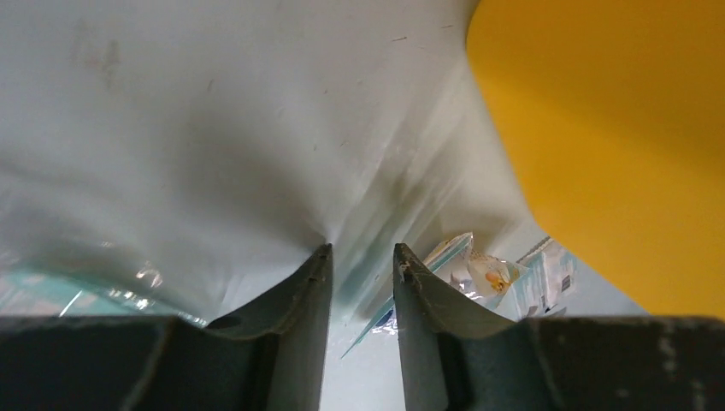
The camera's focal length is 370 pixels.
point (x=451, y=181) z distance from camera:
6.4 inches
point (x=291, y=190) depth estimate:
5.0 inches
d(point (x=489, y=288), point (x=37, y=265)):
6.8 inches
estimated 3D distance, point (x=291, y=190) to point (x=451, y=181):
2.9 inches
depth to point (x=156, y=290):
4.8 inches
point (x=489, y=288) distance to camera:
7.1 inches
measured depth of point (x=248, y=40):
3.8 inches
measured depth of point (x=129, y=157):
3.9 inches
